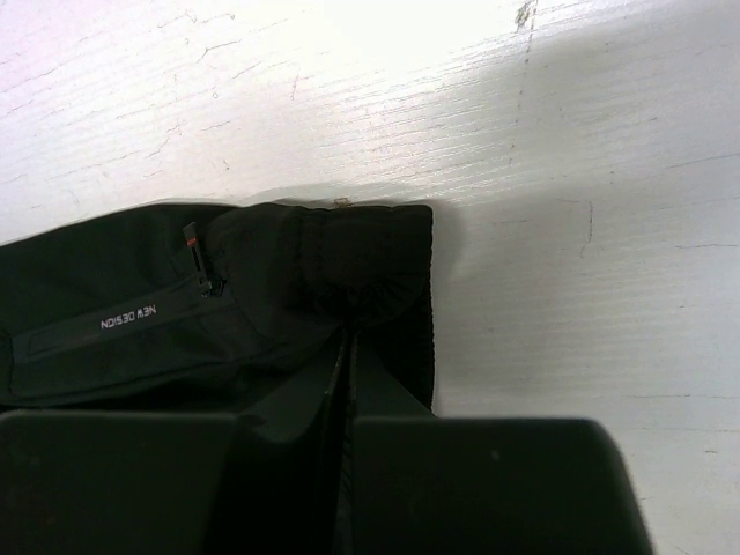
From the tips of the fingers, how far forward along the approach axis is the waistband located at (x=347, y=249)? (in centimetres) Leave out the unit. 1.6
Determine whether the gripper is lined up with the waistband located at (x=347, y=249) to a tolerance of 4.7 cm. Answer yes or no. yes
